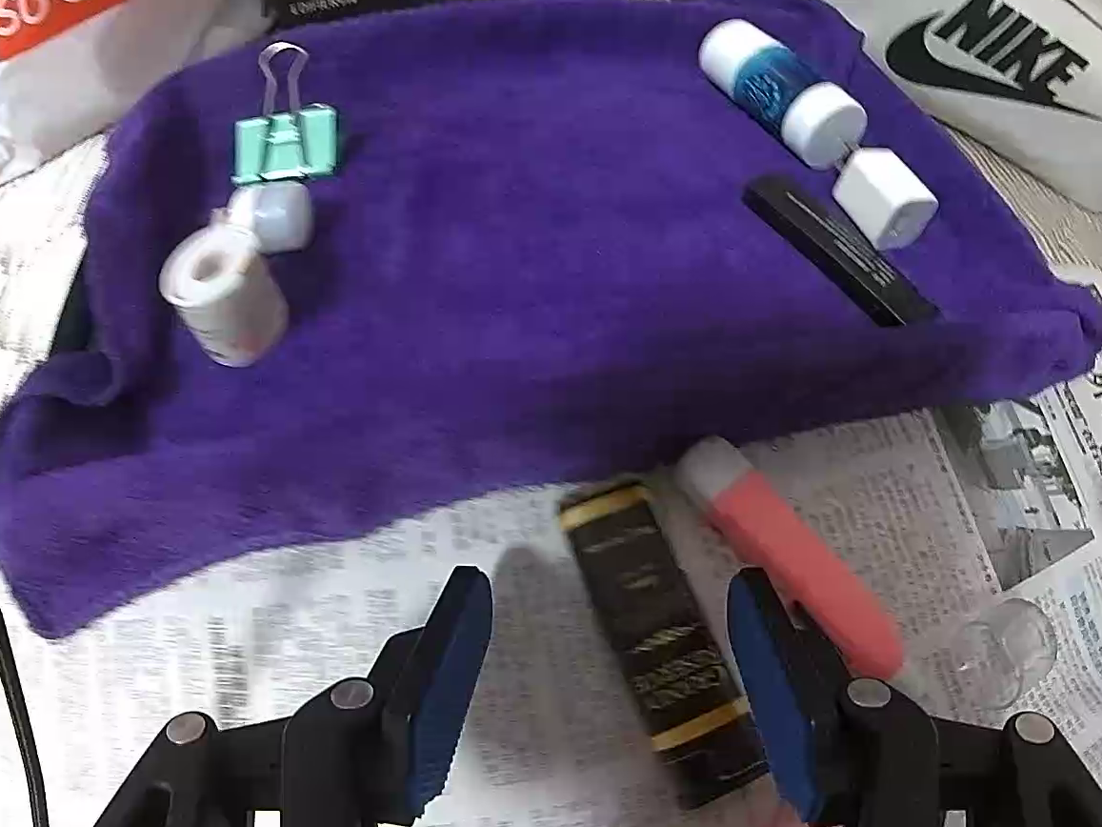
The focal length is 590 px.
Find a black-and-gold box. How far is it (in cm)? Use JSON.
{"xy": [662, 629], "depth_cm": 12.4}
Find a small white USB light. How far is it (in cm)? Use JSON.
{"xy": [276, 219], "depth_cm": 15.2}
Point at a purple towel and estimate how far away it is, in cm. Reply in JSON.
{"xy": [543, 305], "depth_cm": 16.6}
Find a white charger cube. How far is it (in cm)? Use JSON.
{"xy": [886, 210], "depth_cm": 18.3}
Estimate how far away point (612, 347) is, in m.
0.162
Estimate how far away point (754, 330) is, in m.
0.171
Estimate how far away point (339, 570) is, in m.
0.130
